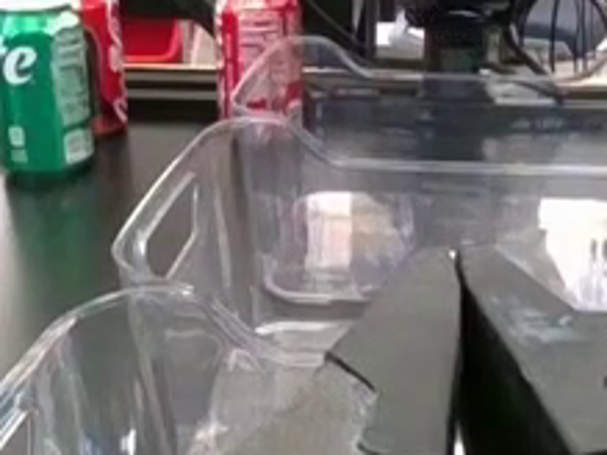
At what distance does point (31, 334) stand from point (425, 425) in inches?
16.74

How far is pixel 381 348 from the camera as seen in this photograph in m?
0.076

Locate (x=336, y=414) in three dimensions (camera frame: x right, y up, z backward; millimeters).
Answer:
(3, -13, -66)

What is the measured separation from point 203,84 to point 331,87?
0.208 metres

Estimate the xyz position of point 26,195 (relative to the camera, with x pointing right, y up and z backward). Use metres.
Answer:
(-0.192, 0.024, -0.636)

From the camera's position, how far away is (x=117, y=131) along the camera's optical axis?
76.4 centimetres

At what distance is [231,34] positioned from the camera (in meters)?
0.671

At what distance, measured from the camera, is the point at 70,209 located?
61.4 cm

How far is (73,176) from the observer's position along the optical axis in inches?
26.43

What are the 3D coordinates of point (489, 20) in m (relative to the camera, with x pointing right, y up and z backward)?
(0.152, 0.169, -0.712)

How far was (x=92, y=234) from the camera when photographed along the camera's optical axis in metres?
0.576

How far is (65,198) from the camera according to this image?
2.066ft

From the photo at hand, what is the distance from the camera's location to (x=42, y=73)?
2.086ft

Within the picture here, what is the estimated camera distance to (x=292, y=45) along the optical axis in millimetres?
680
